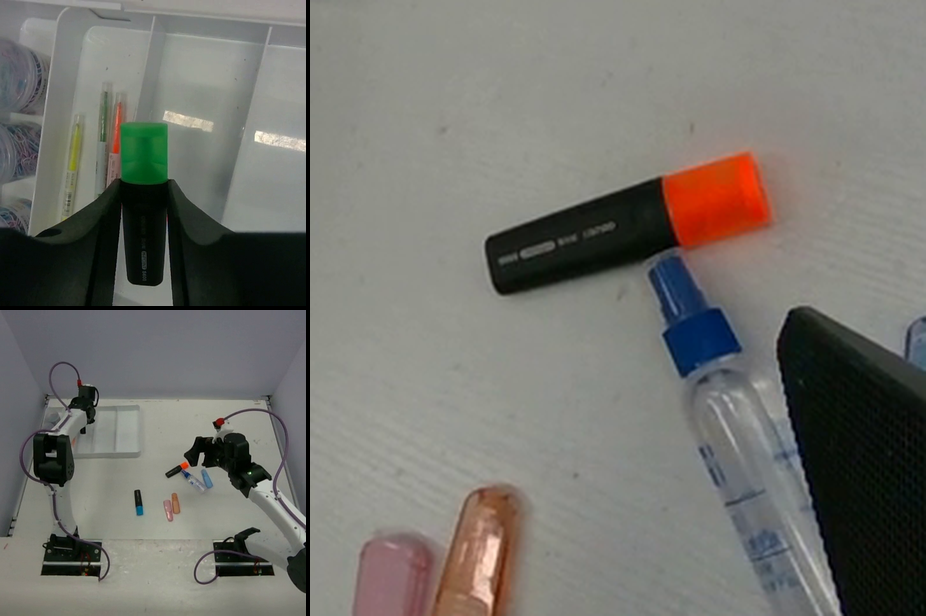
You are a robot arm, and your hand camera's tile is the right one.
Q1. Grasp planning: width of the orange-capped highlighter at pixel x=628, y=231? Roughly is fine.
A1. 27 mm

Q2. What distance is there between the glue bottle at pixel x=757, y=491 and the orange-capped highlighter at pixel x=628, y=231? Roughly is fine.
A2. 96 mm

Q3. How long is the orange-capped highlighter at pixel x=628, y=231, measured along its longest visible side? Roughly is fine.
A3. 105 mm

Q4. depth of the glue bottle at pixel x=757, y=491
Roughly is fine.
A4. 285 mm

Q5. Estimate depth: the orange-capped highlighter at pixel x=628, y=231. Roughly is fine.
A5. 325 mm

